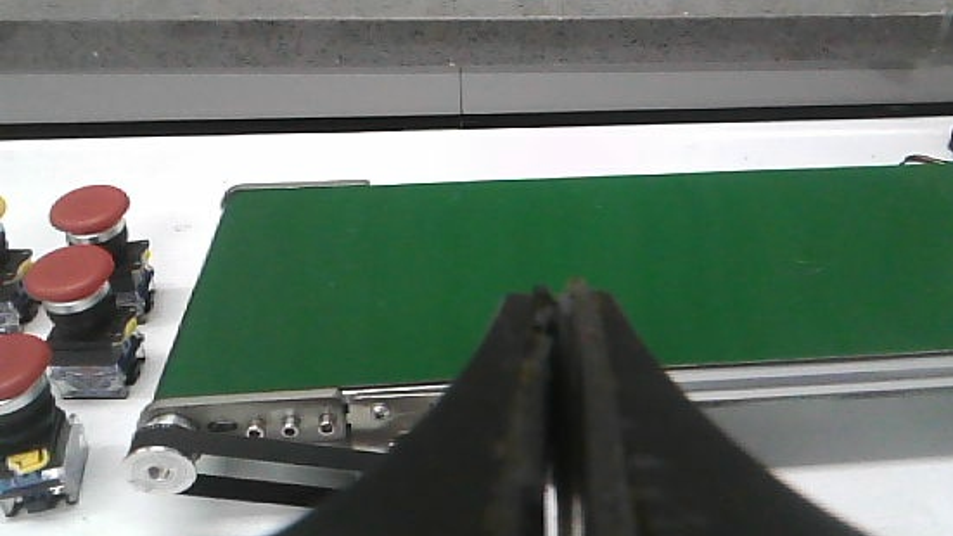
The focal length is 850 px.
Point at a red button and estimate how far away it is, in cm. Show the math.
Position in the image: (87, 210)
Edges: (51, 210), (127, 210)
Size in the image = 127 − 51 = 76 px
True size ≈ 3.8 cm
Depth = focal length × true size / size in the image = 850 × 3.8 / 76 = 42.5 cm
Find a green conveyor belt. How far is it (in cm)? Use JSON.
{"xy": [339, 286], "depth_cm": 40.9}
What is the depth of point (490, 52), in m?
0.634
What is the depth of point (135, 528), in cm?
37.4
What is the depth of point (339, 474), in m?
0.344
